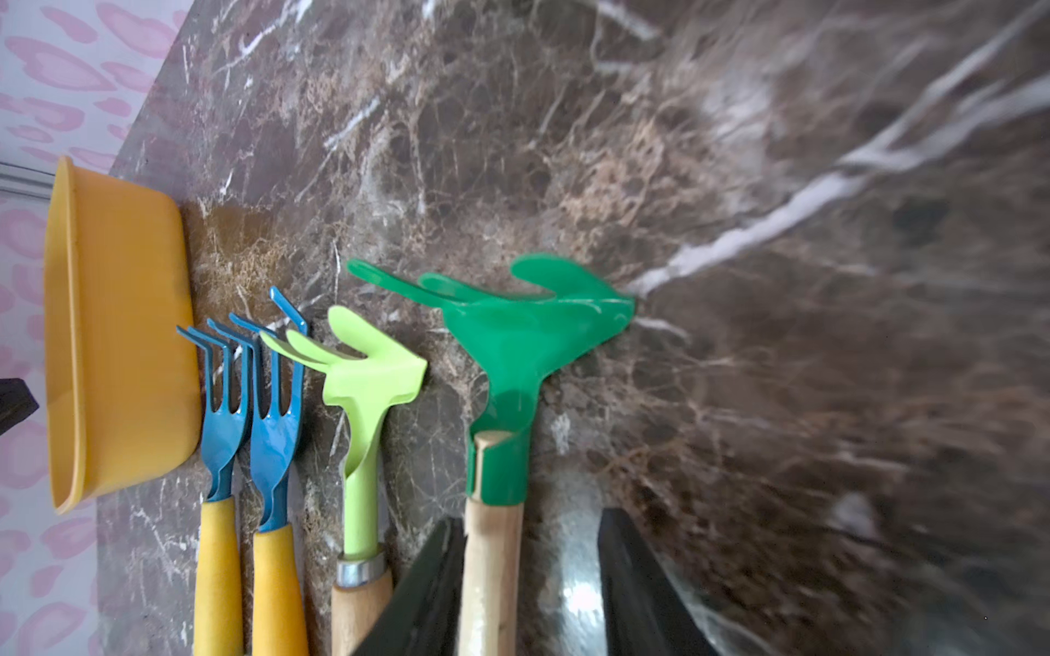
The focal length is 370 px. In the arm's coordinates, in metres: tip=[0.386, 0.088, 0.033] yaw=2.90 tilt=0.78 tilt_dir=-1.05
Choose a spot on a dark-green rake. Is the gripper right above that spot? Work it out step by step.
Dark-green rake: pixel (524, 340)
Spot straight below the gripper: (574, 515)
Offset right in the picture ≈ -0.012 m
Offset up in the picture ≈ 0.049 m
Picture right, in the arm's axes = (cos(yaw), sin(yaw)) = (cos(2.90), sin(2.90)) = (-0.971, 0.239)
Picture up, in the arm's axes = (-sin(yaw), cos(yaw)) = (-0.239, -0.971)
Move = offset right * picture right + offset up * picture up = -0.012 * (-0.971, 0.239) + 0.049 * (-0.239, -0.971) = (0.000, -0.050) m
Target = tip + move = (0.386, 0.088) + (0.000, -0.050) = (0.386, 0.038) m
Length of the move = sqrt(0.000^2 + (-0.050)^2) = 0.050 m
Lined up (within 0.02 m)? 0.050 >= 0.02, so no
